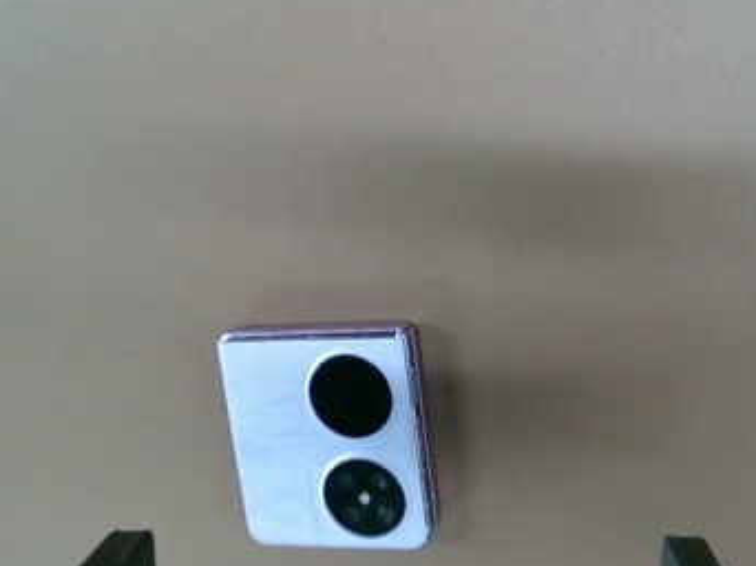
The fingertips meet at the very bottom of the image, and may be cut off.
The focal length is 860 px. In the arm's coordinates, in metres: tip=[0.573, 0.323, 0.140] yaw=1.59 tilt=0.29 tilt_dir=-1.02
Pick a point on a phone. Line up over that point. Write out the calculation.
Phone: pixel (330, 432)
Going straight down, the gripper lands at: (540, 309)
Gap right in the picture ≈ -0.075 m
Gap up in the picture ≈ -0.046 m
Picture right, in the arm's axes = (cos(yaw), sin(yaw)) = (cos(1.59), sin(1.59)) = (-0.019, 1.000)
Picture up, in the arm's axes = (-sin(yaw), cos(yaw)) = (-1.000, -0.019)
Move = gap right × picture right + gap up × picture up = -0.075 × (-0.019, 1.000) + (-0.046) × (-1.000, -0.019) = (0.047, -0.074) m
Target = tip + move = (0.573, 0.323) + (0.047, -0.074) = (0.620, 0.249) m
Distance to move = √(0.047² + (-0.074)²) = 0.088 m
Already lined up (within 0.02 m)? 0.088 ≥ 0.02, so no
